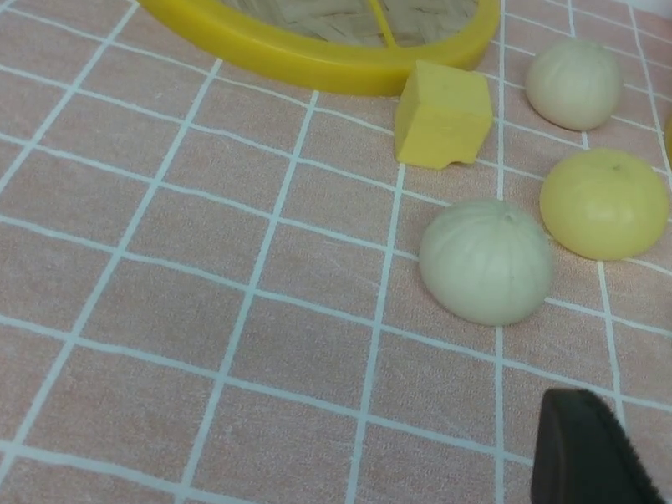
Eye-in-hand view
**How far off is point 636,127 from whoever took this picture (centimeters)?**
42.6 cm.

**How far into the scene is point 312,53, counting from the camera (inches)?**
14.2 in.

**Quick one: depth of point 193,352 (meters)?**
0.251 m.

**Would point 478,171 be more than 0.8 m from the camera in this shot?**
No.

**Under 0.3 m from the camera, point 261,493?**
Yes.

